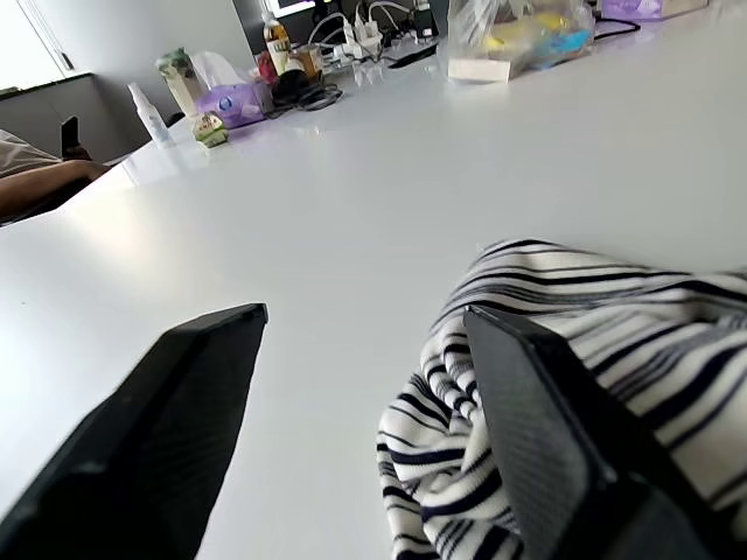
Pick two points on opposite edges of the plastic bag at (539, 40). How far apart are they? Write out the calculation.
Actual size ≈ 20.0 cm
Endpoints: (448, 40), (592, 40)
Size in the image = 592 - 448 = 144 px
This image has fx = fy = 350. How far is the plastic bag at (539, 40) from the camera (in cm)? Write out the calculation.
Depth = focal length * actual size / size in the image = 350 * 20.0 / 144 = 48.6 cm
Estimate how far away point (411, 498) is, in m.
0.114
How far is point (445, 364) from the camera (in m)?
0.137
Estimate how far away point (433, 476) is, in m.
0.115
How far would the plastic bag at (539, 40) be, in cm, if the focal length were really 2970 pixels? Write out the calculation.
Depth = focal length * actual size / size in the image = 2970 * 20.0 / 144 = 412.5 cm
